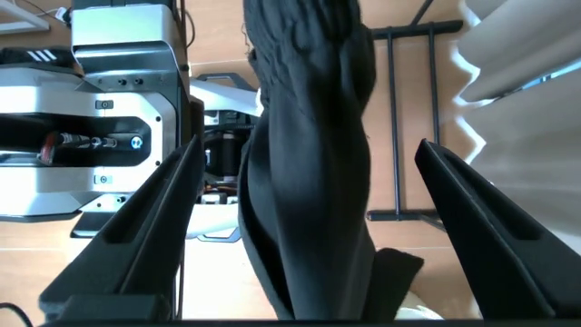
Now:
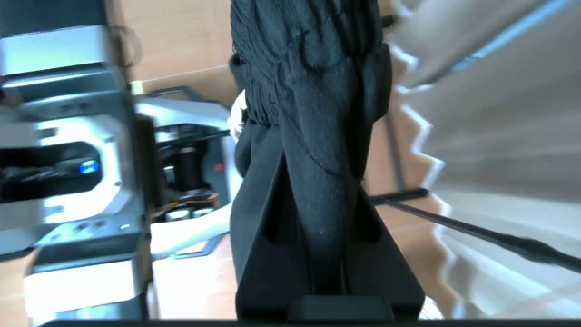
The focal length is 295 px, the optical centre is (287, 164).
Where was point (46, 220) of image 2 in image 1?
[93, 188]
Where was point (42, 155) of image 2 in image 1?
[97, 126]
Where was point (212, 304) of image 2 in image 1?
[231, 290]
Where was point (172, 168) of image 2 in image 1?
[209, 152]
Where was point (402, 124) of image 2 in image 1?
[454, 139]
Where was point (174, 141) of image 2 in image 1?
[217, 126]
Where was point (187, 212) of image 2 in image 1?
[219, 197]
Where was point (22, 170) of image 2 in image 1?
[78, 137]
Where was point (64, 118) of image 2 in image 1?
[119, 92]
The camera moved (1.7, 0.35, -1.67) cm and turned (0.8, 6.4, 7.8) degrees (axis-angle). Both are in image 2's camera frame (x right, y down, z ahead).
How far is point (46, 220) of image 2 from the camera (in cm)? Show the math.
Same point in image 1: (93, 188)
Lens distortion: small
Corrected for the turn = (93, 188) rotated by (-0.8, -6.4, -7.8) degrees = (47, 225)
Disparity in y = 225 - 220 = 5 px, too small to triangulate
Estimated depth ≈ 41.2 cm
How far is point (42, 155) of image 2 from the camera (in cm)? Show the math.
Same point in image 1: (97, 126)
Lens distortion: small
Corrected for the turn = (97, 126) rotated by (-0.8, -6.4, -7.8) degrees = (43, 158)
Disparity in y = 158 - 155 = 3 px, too small to triangulate
Estimated depth ≈ 42.0 cm
